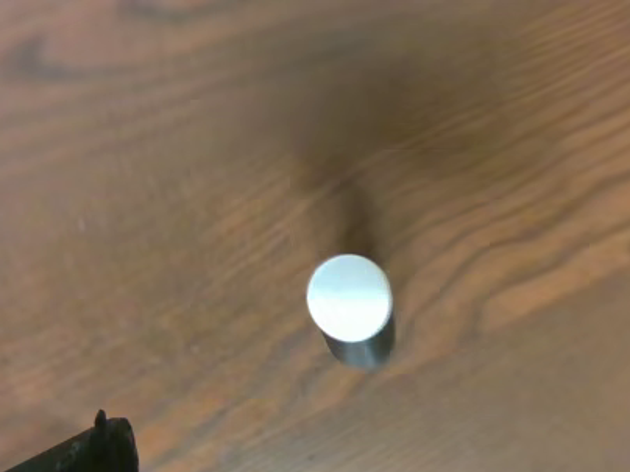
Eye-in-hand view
**Question:** Is the white cap at (350, 296) small enough across to fit a 20 millimeters opening?
**Answer:** no

**Question:** Depth of the white cap at (350, 296) from the viewer? Roughly is fine.
**Answer:** The distance from the camera to the white cap at (350, 296) is 176 millimeters.

